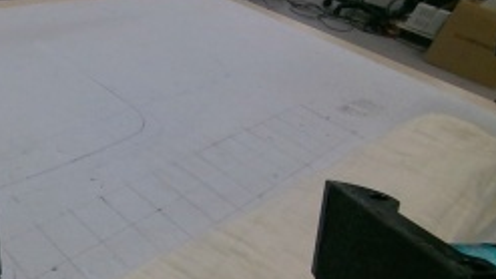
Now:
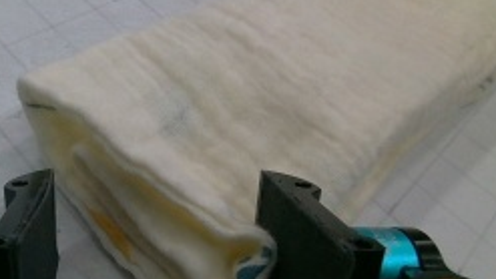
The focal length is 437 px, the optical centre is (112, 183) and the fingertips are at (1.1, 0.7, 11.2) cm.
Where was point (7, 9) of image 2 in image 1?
[67, 228]
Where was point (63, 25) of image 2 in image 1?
[109, 239]
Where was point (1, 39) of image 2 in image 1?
[65, 254]
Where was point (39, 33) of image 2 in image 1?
[92, 247]
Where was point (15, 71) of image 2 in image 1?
out of view
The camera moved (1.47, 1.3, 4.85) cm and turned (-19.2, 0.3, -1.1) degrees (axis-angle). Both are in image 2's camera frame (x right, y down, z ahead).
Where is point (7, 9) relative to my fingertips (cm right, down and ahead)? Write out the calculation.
Match in image 1: (67, 228)
Lens distortion: small
With the camera's turn undone = (67, 228) rotated by (19.2, -0.3, 1.1) degrees = (64, 79)
Parallax in y = 79 - 9 = 70 px
Pixels from centre = 79 - 183 = -104 px
Depth = (focal length * move down - pixels from centre * move ahead) / parallax = (437 * 1.3 - (-104) * 4.85) / 70 = (568.1 - (-504.4)) / 70 = 1072.5 / 70 = 15.3 cm
Right of the camera = (x - centre x) * depth / focal length = (7 - 112) * 15.3 / 437 = -3.7 cm
Down from the camera = (y - centre y) * depth / focal length = (9 - 183) * 15.3 / 437 = -6.1 cm
From the fingertips = (right, down, depth) - fingertips = (-3.7, -6.1, 15.3) - (1.1, 0.7, 11.2) = (-4.8, -6.8, 4.1) cm
Between the fingers? no
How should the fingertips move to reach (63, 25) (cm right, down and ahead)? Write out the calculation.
Match in image 1: (109, 239)
Lens distortion: small
With the camera's turn undone = (109, 239) rotated by (19.2, -0.3, 1.1) degrees = (107, 91)
Parallax in y = 91 - 25 = 66 px
Pixels from centre = 91 - 183 = -92 px
Depth = (focal length * move down - pixels from centre * move ahead) / parallax = (437 * 1.3 - (-92) * 4.85) / 66 = (568.1 - (-446.2)) / 66 = 1014.3 / 66 = 15.4 cm
Right of the camera = (x - centre x) * depth / focal length = (63 - 112) * 15.4 / 437 = -1.7 cm
Down from the camera = (y - centre y) * depth / focal length = (25 - 183) * 15.4 / 437 = -5.6 cm
From the fingertips = (right, down, depth) - fingertips = (-1.7, -5.6, 15.4) - (1.1, 0.7, 11.2) = (-2.8, -6.3, 4.2) cm
Between the fingers? no
